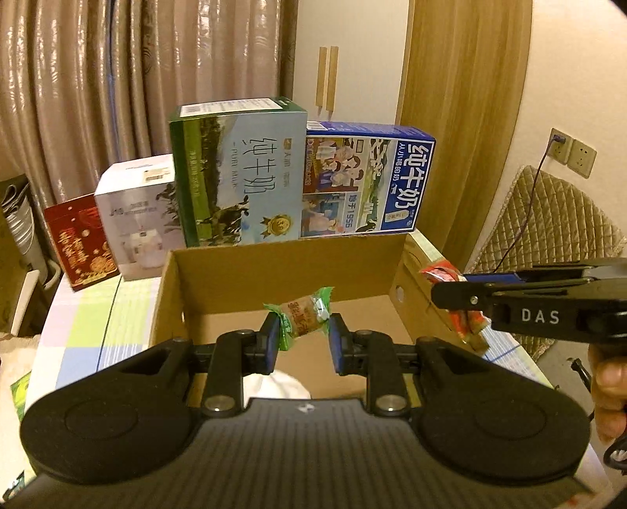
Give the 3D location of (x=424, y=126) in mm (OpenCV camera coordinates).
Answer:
(281, -290, 612)

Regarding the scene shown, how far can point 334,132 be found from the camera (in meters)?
0.475

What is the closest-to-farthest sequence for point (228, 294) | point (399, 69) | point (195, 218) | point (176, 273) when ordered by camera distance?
point (176, 273), point (228, 294), point (195, 218), point (399, 69)

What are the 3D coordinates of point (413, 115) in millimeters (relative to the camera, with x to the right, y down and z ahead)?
(244, -303, 587)

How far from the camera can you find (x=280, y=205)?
48.4cm

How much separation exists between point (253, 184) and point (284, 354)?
0.843 ft

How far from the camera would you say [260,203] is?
0.467 meters

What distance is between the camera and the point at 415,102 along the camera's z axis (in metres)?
0.569

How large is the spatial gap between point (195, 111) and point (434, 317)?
1.452ft

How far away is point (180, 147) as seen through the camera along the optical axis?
362 mm

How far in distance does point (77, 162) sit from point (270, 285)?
130.3 centimetres

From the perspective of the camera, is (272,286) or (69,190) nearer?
(272,286)

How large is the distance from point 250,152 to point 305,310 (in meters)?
0.322

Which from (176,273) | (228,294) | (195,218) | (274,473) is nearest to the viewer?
(274,473)

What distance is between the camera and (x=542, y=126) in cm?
61.6

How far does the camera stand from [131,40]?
0.808 metres

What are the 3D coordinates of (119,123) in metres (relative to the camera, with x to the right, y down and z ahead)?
(-0.799, -0.535, 0.985)

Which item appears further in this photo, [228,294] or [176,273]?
[228,294]

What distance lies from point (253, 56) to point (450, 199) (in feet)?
3.324

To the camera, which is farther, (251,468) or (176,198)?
(176,198)

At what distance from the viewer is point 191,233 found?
45.3 centimetres

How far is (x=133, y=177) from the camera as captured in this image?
0.386 metres

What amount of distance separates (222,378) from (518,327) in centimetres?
13.8
